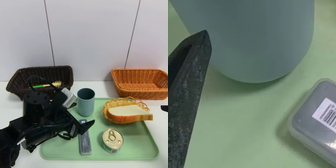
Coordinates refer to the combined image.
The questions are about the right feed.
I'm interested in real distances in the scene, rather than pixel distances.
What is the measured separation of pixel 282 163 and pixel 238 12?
8.7 cm

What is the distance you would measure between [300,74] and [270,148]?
0.05 metres

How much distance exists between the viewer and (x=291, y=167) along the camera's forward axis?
0.17 metres

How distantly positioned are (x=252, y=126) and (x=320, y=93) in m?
0.04

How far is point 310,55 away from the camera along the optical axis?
0.20 m

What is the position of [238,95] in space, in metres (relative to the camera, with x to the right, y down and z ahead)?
(-0.007, 0.007, 0.199)

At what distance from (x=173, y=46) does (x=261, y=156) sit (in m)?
0.09

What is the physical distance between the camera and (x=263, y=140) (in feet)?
0.61

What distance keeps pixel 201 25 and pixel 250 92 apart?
0.216 ft

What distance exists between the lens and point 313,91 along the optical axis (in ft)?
0.58

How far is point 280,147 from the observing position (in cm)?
18.1

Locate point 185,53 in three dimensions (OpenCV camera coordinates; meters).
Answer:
(-0.021, -0.010, 0.111)

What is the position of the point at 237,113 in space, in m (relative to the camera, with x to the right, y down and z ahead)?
(-0.007, 0.016, 0.194)

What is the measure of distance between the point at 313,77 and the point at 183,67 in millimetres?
109

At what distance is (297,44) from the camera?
17.2 centimetres

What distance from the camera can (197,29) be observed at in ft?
0.49

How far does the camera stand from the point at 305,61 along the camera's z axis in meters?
0.20

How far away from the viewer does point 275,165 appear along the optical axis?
0.18m
